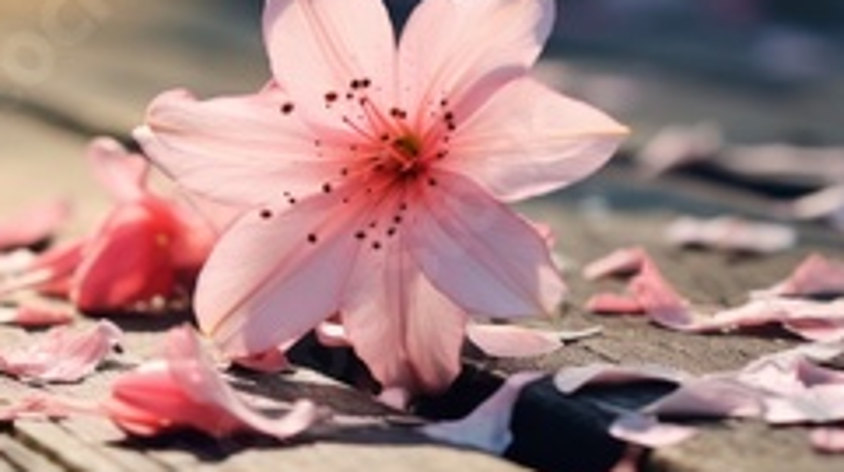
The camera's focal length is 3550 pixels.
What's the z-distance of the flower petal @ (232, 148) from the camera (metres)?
0.543

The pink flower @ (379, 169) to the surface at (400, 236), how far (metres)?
0.014

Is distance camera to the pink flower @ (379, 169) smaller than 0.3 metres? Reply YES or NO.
NO

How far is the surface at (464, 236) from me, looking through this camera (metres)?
0.528

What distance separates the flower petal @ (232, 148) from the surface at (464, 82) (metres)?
0.038

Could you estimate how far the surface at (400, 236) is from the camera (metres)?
0.533

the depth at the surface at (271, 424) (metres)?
0.503

